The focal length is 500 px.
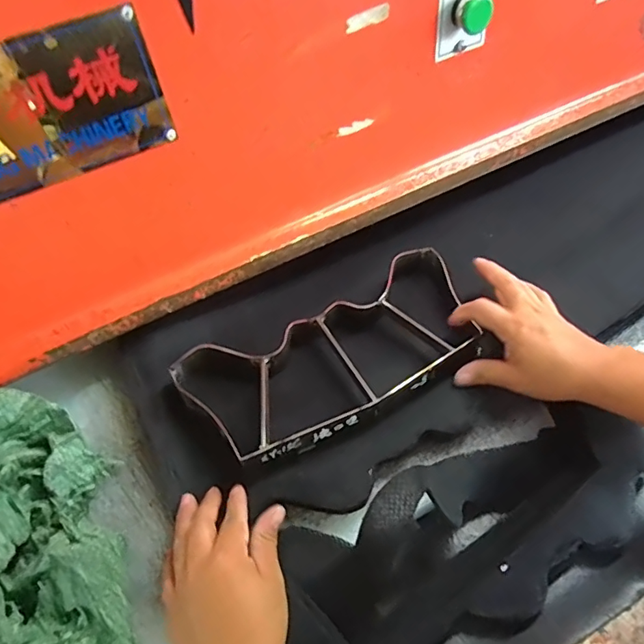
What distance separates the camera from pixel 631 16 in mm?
576

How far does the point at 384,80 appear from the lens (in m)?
0.478

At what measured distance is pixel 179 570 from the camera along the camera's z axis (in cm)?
37.3

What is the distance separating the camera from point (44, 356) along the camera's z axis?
47.9 cm

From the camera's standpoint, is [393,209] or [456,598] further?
[393,209]

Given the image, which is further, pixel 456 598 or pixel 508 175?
pixel 508 175

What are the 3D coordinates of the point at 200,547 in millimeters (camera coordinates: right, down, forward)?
(-91, 170, 374)

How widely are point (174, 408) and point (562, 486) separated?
36.2cm

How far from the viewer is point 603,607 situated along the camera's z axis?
395 millimetres

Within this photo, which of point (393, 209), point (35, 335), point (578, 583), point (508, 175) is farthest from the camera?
point (508, 175)

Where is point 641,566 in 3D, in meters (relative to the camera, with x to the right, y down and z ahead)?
(0.266, 0.203, 0.413)

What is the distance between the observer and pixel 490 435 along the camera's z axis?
0.469 m

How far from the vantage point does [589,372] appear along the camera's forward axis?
1.317 feet

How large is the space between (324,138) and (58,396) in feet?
1.272

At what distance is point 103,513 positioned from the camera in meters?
0.454

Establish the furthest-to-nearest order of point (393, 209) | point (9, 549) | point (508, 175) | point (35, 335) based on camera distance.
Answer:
point (508, 175) > point (393, 209) > point (35, 335) > point (9, 549)

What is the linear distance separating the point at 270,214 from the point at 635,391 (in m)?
0.365

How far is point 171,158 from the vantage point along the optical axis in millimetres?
430

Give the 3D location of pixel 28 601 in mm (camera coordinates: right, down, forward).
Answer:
(-226, 215, 382)

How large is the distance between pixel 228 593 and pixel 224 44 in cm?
40.7

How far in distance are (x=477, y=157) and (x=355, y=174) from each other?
0.165 metres

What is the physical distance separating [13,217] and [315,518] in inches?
14.07

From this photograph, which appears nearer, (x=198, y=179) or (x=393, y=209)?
(x=198, y=179)
